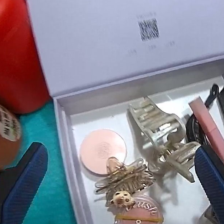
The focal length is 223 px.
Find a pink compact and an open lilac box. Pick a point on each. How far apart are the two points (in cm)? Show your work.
Pink compact: pixel (104, 148), depth ≈ 23.1 cm
Open lilac box: pixel (66, 148), depth ≈ 21.0 cm
Difference across the image ≈ 3.7 cm
Depth difference = 23.1 − 21.0 = 2.1 cm
Total distance = √(difference across the image² + depth difference²) = √(3.7² + 2.1²) = 4.3 cm
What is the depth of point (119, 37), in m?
0.216
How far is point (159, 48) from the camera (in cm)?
22.4
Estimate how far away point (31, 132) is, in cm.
26.8
